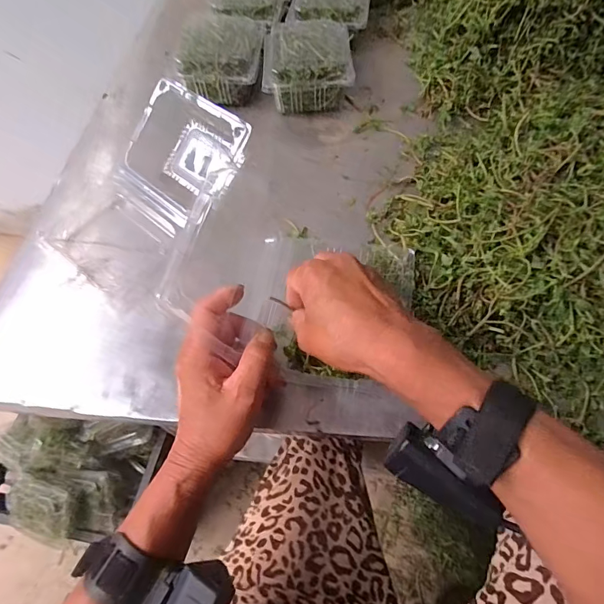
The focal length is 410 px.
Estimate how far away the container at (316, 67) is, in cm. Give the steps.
Opposite edges: (311, 20), (311, 112)
Actual size ≈ 12.4 cm
Apparent size = 112 − 20 = 92 px
Distance from the camera = focal length × actual size / apparent size = 410 × 12.4 / 92 = 55.3 cm
